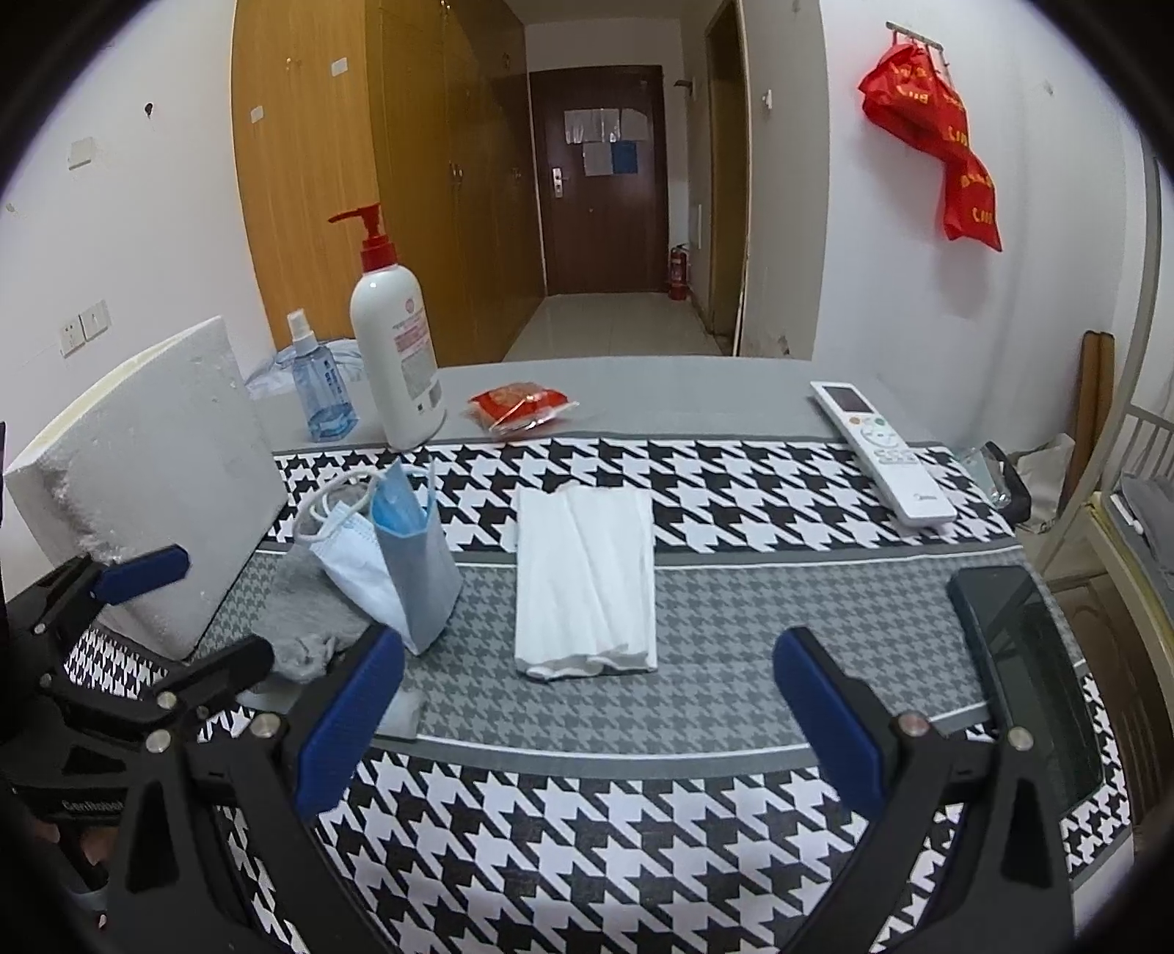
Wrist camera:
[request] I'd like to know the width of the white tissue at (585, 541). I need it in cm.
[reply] 6.6cm
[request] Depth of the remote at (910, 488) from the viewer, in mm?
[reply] 246mm
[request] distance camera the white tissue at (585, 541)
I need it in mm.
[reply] 234mm
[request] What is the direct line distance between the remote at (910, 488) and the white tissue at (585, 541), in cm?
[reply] 22.2cm
